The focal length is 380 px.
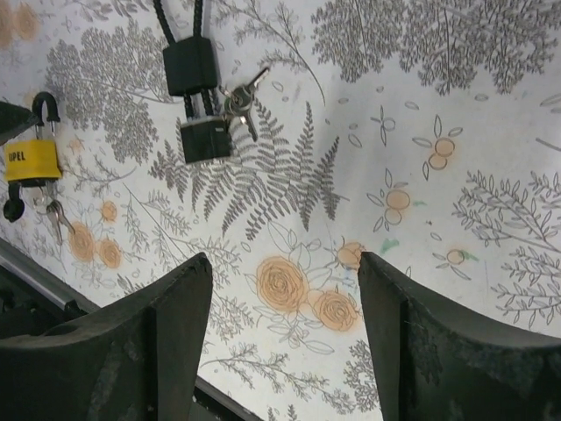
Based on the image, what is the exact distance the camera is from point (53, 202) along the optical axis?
371 mm

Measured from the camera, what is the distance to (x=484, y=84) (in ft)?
0.59

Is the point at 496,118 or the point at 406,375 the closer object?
the point at 406,375

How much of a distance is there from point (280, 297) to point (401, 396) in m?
0.17

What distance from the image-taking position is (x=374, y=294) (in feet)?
0.39

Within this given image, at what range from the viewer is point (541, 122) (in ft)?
0.57

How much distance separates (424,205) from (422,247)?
24 millimetres

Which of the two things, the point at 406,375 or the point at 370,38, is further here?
the point at 370,38

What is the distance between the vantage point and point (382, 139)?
20.9 cm

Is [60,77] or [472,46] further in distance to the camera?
[60,77]

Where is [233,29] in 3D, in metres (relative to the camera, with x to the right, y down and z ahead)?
(-0.030, -0.115, 0.242)

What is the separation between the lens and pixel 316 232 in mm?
239

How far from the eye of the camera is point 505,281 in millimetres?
191

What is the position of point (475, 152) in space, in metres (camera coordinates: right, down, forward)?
(0.098, -0.029, 0.188)

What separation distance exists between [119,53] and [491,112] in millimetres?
263

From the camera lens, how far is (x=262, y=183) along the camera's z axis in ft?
0.82

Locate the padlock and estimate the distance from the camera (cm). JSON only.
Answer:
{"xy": [31, 160], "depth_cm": 33.3}

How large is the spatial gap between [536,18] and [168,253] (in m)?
0.27
